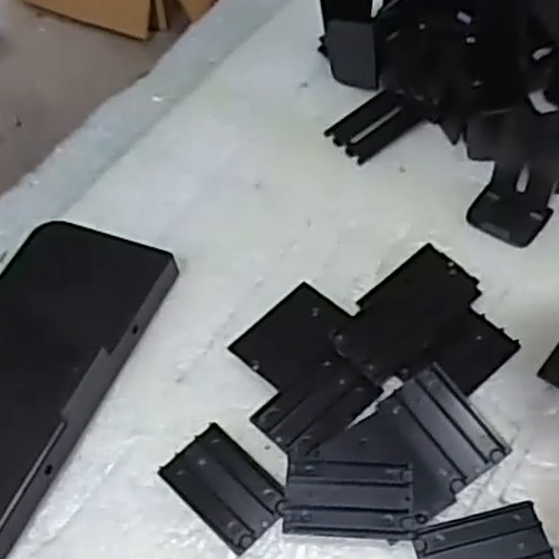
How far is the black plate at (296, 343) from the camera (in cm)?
37.6
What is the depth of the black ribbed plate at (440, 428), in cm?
35.1
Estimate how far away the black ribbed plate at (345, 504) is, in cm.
33.3
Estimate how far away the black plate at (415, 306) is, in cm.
38.0
